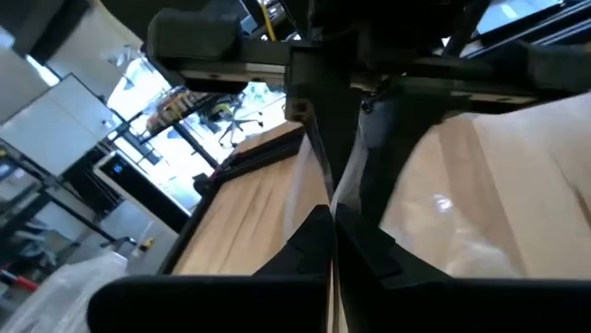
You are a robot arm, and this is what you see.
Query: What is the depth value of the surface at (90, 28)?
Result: 361.0 centimetres
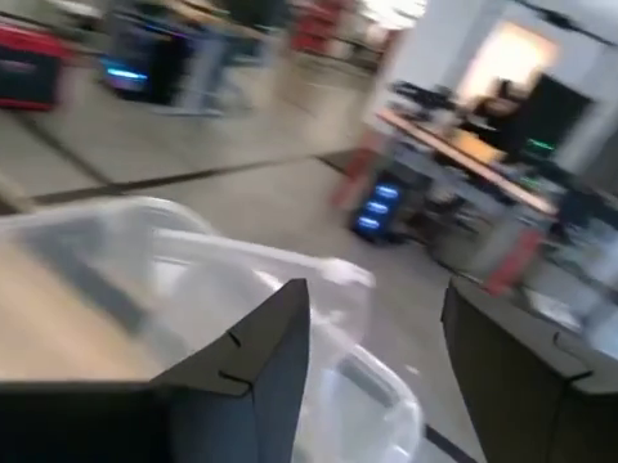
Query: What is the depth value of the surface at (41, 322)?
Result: 37.5 centimetres
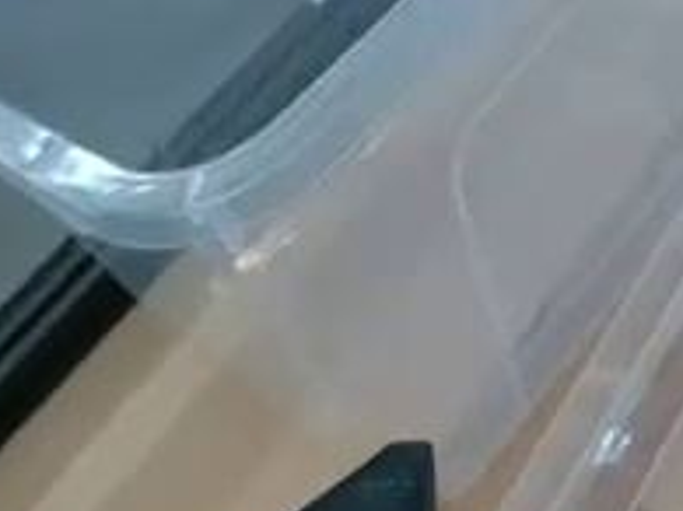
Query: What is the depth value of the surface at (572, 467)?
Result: 31.0 centimetres
